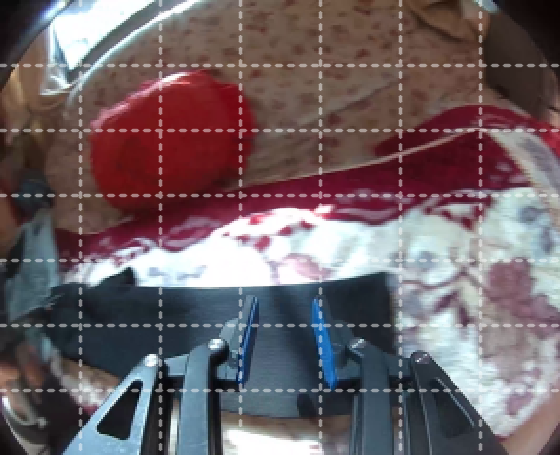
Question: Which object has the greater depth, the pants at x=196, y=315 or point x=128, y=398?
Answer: The pants at x=196, y=315.

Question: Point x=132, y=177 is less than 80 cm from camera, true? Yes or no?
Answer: Yes.

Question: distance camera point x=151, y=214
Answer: Around 39.1 cm.

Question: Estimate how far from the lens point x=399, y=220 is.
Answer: Around 22.9 cm.

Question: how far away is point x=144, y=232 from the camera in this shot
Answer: Around 35.0 cm.

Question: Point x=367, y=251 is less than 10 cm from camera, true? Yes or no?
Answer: No.

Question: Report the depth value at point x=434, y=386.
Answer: Around 4.9 cm.

